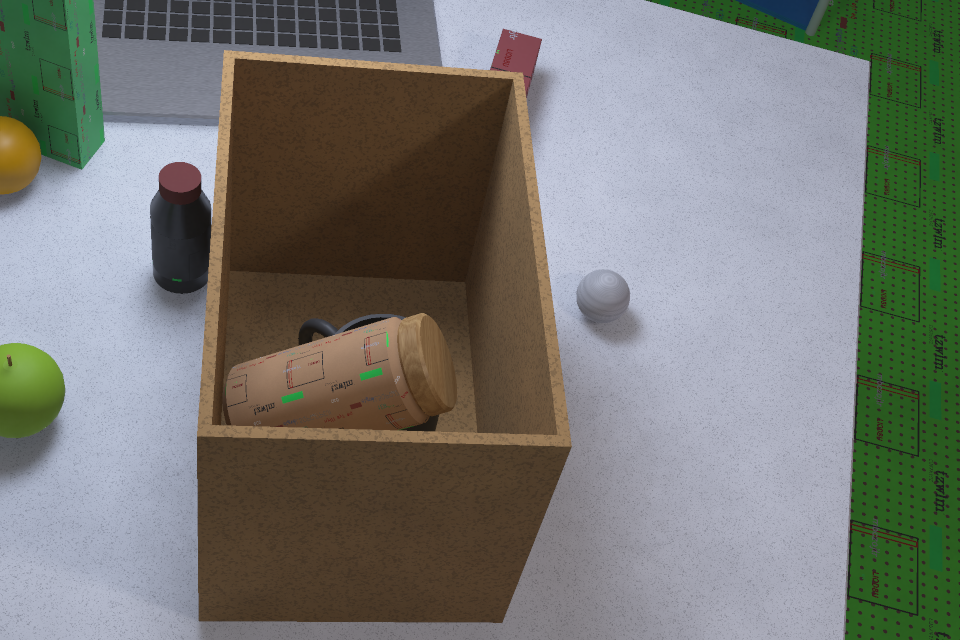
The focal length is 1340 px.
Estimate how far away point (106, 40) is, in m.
1.167
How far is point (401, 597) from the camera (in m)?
0.860
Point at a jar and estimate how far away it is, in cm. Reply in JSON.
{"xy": [348, 380], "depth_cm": 80.0}
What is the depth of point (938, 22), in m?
2.728
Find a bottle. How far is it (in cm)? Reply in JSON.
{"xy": [180, 229], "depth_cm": 96.9}
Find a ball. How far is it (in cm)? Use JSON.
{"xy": [603, 296], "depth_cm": 104.3}
